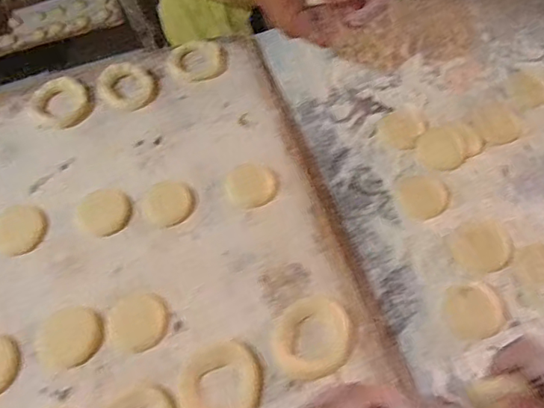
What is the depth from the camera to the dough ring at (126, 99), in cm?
61.6
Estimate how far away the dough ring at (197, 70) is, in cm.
64.6
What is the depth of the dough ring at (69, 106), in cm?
60.3
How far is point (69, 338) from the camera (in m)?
0.47
